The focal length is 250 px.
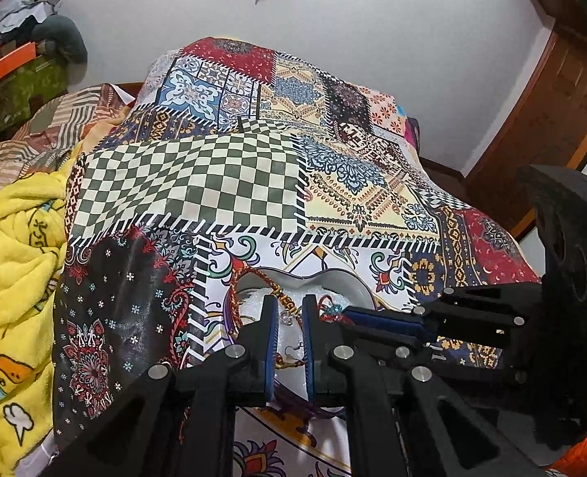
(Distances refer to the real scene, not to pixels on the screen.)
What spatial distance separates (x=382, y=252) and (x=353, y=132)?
419 millimetres

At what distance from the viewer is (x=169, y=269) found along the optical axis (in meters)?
0.167

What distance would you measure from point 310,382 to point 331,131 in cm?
55.4

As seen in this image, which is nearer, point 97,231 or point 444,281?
point 97,231

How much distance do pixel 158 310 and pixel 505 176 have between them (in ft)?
7.343

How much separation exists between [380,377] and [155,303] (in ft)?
0.501

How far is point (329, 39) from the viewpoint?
1.028m

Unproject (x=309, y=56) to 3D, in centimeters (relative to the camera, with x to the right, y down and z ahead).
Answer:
(8.6, -98.7, 111.0)

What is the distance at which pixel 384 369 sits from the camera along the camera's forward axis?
0.221 feet

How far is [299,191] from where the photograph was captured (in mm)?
241

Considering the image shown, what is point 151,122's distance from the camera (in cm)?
33.4

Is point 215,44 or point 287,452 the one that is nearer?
point 287,452

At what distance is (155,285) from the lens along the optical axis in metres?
0.160

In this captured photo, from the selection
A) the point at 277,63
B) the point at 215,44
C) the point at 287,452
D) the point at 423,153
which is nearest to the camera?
the point at 287,452

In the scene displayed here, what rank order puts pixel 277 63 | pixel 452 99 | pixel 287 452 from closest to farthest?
pixel 287 452 < pixel 277 63 < pixel 452 99

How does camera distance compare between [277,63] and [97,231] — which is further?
[277,63]

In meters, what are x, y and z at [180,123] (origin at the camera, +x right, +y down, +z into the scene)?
(-0.190, -0.193, 0.362)

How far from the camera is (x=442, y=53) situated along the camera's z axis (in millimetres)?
1053

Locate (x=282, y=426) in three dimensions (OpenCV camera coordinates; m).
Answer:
(-0.007, 0.113, 0.121)

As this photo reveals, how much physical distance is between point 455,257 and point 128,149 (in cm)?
42.3

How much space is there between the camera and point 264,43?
3.344 ft

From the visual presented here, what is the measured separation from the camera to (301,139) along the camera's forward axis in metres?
0.293

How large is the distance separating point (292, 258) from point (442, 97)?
1817 mm
